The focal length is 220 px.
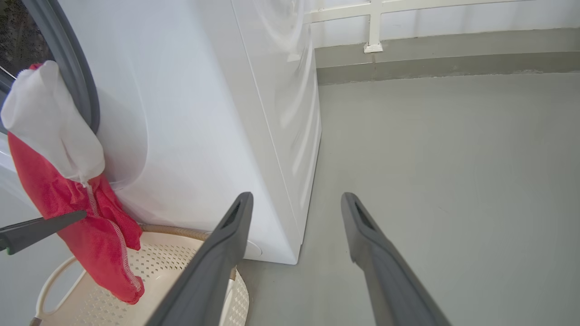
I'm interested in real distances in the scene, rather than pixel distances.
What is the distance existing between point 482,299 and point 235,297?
376mm

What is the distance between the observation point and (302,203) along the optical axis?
43.3 centimetres

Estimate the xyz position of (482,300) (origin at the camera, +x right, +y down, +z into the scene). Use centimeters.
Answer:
(30.1, 21.3, 32.3)

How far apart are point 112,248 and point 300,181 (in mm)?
299

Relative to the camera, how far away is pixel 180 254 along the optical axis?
406mm

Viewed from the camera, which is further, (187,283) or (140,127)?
(140,127)

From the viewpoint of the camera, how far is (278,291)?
15.53 inches

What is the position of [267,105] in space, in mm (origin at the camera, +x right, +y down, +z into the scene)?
(-23, -63, 240)

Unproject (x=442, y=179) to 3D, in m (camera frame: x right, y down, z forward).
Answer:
(0.350, 0.036, 0.493)

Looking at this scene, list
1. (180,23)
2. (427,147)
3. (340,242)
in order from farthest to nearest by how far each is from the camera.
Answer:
(427,147) → (340,242) → (180,23)

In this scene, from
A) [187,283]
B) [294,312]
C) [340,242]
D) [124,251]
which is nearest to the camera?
[187,283]

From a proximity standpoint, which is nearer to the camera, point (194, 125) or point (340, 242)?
point (194, 125)

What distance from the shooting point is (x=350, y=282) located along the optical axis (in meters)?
0.381

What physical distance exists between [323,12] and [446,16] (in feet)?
1.634

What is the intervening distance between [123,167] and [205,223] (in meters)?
0.139

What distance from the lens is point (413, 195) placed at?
0.478m

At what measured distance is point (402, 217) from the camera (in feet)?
1.471

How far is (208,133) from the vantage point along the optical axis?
0.664 ft

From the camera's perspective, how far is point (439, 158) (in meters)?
0.534

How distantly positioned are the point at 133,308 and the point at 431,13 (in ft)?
4.349

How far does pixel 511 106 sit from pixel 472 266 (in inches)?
21.15

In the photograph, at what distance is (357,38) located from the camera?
3.023ft

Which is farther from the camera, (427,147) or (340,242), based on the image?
(427,147)
